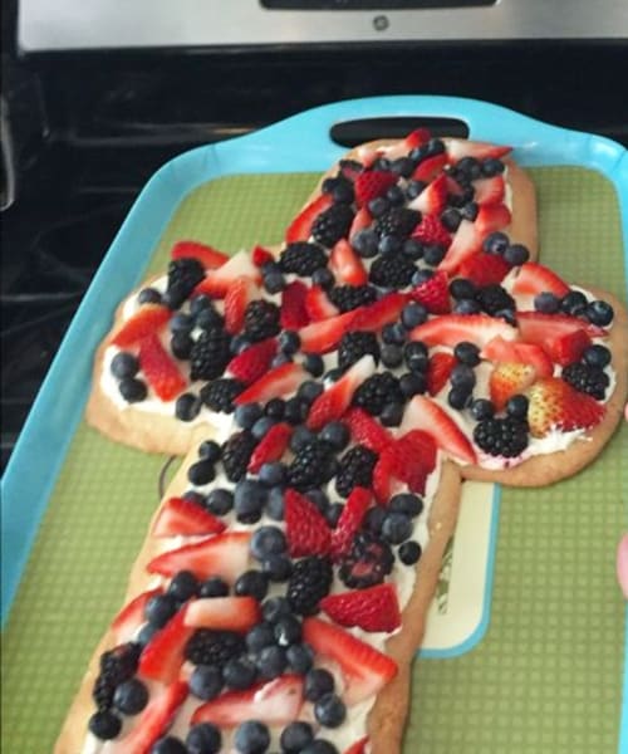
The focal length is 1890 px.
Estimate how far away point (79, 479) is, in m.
0.848
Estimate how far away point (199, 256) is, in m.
0.912
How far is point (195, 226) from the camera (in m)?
0.959
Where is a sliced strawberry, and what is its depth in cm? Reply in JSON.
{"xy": [255, 704], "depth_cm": 72.1}
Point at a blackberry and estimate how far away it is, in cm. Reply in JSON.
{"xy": [214, 647], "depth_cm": 73.5}
